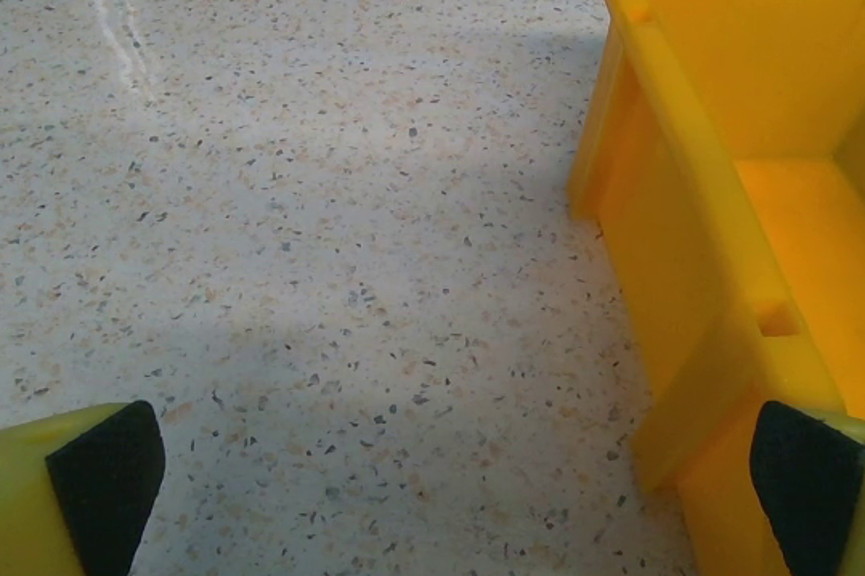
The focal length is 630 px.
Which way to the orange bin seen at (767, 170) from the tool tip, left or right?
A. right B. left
A
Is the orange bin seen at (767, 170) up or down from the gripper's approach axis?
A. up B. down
B
